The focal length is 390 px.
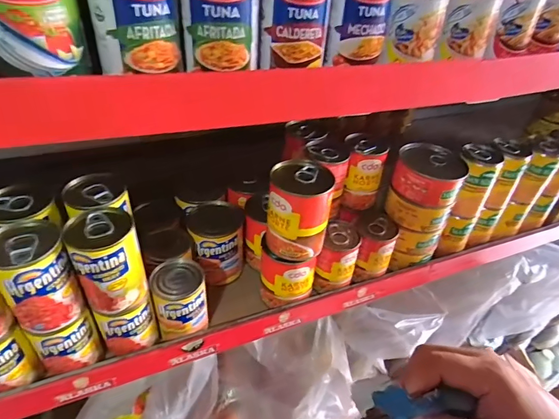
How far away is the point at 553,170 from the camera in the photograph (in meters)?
0.51

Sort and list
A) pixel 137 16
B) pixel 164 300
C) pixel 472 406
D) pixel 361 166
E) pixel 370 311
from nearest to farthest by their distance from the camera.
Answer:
pixel 137 16 < pixel 472 406 < pixel 164 300 < pixel 361 166 < pixel 370 311

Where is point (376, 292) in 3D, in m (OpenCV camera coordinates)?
(0.128, 0.110, 0.505)

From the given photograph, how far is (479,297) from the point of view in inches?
30.67

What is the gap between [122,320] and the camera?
0.38m

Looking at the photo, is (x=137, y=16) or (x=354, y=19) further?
(x=354, y=19)

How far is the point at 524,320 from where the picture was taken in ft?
2.79

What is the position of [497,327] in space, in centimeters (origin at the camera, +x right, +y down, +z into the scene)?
(49.5, 26.8, 85.6)

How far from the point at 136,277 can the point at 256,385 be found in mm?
561

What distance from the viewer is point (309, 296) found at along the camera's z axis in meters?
0.48

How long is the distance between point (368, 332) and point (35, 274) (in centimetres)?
62.2

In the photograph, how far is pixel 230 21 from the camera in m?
0.26

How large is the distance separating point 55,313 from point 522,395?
0.38 metres

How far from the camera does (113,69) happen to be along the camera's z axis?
25.8 centimetres

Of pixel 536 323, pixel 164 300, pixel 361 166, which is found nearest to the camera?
pixel 164 300

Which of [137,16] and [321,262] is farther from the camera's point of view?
[321,262]

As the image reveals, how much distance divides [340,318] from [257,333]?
1.285 feet

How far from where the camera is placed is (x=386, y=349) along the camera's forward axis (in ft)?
2.41

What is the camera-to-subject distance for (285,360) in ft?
2.54

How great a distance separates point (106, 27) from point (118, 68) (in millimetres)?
24

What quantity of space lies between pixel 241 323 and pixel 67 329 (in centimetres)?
17.0

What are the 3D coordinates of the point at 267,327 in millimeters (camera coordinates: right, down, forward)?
(-14, 139, 456)

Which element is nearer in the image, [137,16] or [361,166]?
[137,16]
